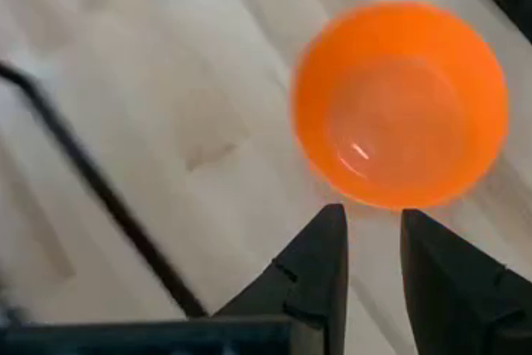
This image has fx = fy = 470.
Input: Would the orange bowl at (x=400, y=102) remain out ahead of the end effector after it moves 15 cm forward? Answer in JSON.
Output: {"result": true}
